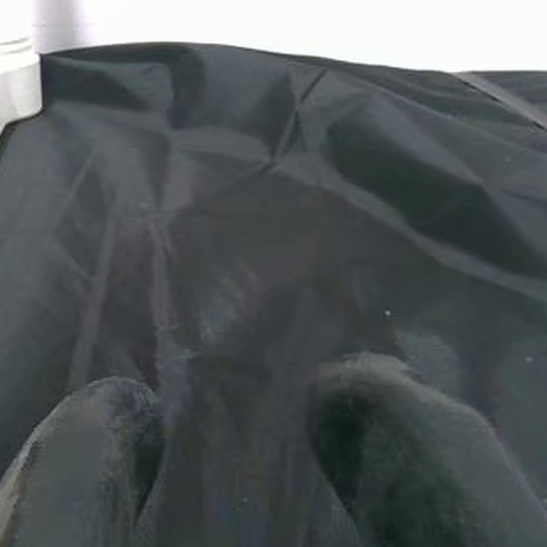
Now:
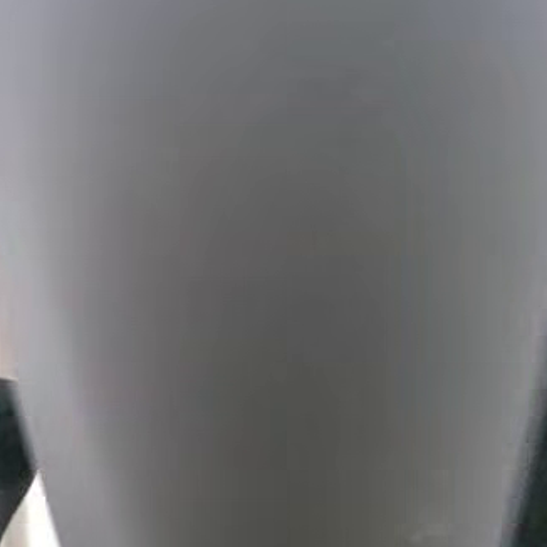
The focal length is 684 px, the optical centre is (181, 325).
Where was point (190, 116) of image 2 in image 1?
out of view
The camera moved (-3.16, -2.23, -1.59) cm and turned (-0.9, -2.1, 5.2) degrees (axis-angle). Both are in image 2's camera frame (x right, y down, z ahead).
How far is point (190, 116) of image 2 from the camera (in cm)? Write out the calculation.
Match in image 1: out of view, so can't triangulate
Depth ≈ 4.8 cm
